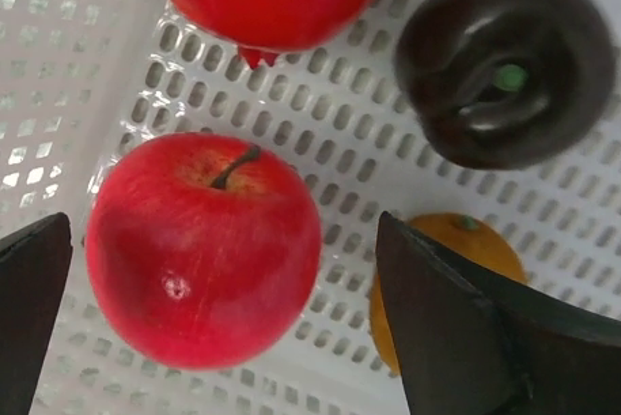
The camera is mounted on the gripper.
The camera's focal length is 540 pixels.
Prompt: Find a dark maroon fruit and give the pixel.
Response: x=503, y=64

Prompt: From the tips of the fingers, how far forward along the approach axis is the orange-brown fruit in centimetres?
Response: 1.7

Prompt: How far left or right should I steer the arm to line up with the red apple at x=204, y=249 in centimetres? Use signs: + is right.
Response: -0.4

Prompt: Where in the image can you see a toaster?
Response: Can't see any toaster

